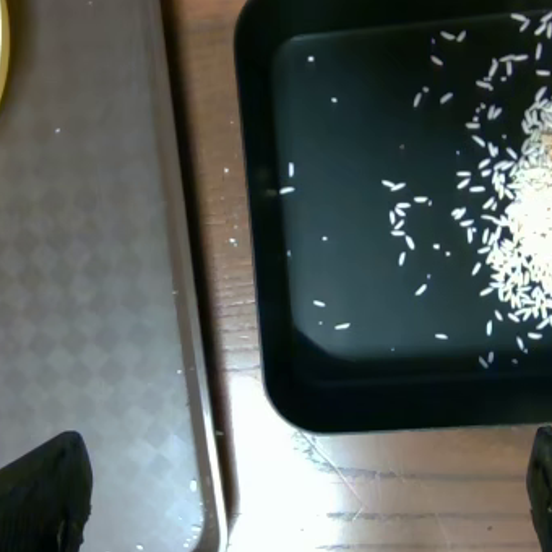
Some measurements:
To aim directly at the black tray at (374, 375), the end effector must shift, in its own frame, down.
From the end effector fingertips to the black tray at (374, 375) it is 17.1cm.
